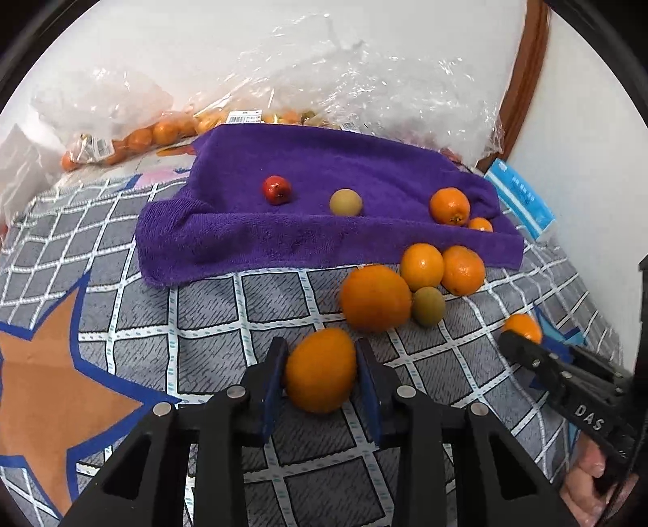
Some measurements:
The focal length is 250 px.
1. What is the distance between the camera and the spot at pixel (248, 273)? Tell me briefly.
Looks like 6.0 inches.
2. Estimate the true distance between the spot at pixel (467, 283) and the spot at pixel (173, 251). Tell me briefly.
approx 7.7 inches
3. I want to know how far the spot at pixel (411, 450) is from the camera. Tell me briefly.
About 2.0 inches from the camera.
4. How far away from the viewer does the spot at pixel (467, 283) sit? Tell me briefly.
Depth: 6.4 inches.
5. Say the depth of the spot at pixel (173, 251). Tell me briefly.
The spot at pixel (173, 251) sits about 4.7 inches away.
